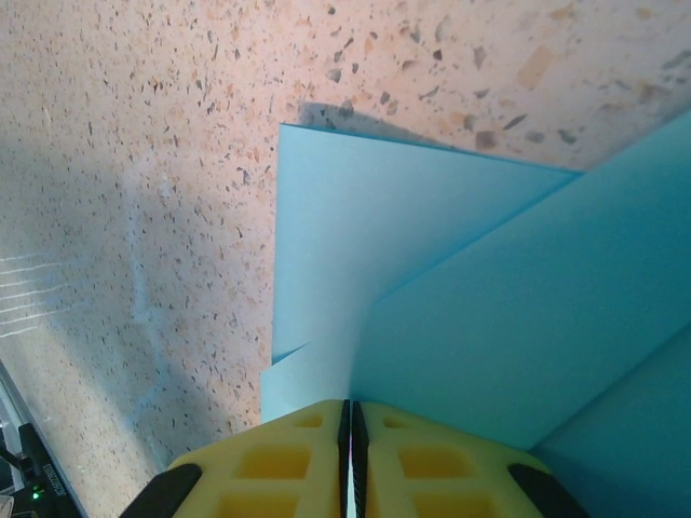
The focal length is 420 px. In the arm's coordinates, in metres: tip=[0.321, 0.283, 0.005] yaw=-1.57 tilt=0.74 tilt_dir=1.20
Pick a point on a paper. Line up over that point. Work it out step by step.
Paper: pixel (518, 313)
Where the gripper would land: (360, 415)
Offset right in the image ≈ 0.033 m
Offset up in the image ≈ 0.031 m
Image right, in the arm's axes = (cos(yaw), sin(yaw)) = (cos(-1.57), sin(-1.57)) = (0.001, -1.000)
Image up, in the arm's axes = (-sin(yaw), cos(yaw)) = (1.000, 0.001)
Move = offset right · image right + offset up · image up = 0.033 · (0.001, -1.000) + 0.031 · (1.000, 0.001) = (0.031, -0.033) m
Target = tip + move = (0.321, 0.283) + (0.031, -0.033) = (0.352, 0.250) m
Distance to move = √(0.031² + (-0.033)²) = 0.045 m
Already lined up (within 0.02 m)? 0.045 ≥ 0.02, so no
